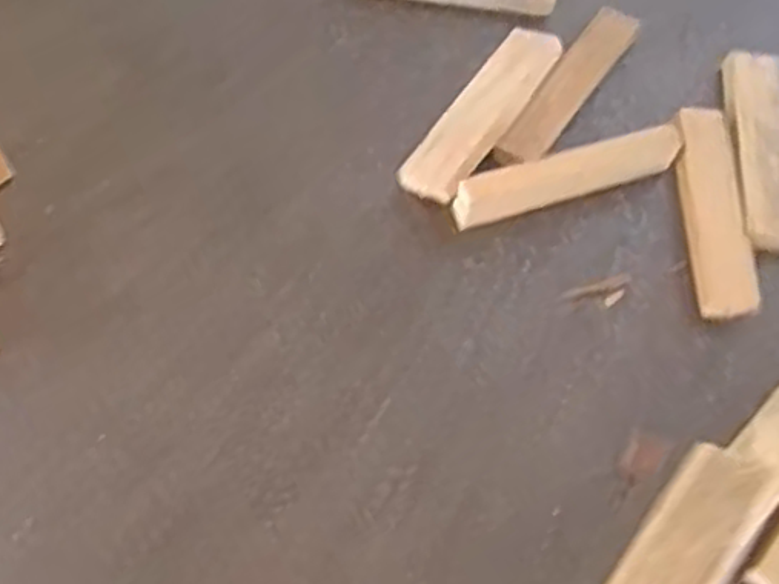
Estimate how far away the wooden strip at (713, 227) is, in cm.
64.7
